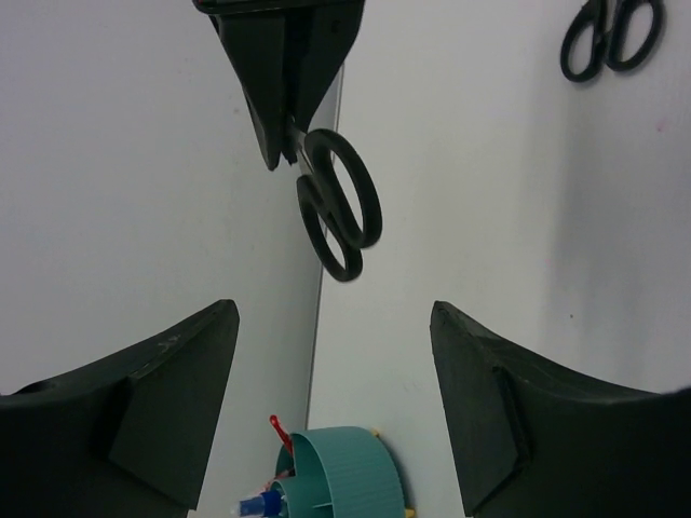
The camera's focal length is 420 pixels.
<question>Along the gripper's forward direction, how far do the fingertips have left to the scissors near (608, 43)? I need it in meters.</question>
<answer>0.21 meters.</answer>
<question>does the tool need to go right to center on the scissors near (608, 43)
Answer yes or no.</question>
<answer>Yes.</answer>
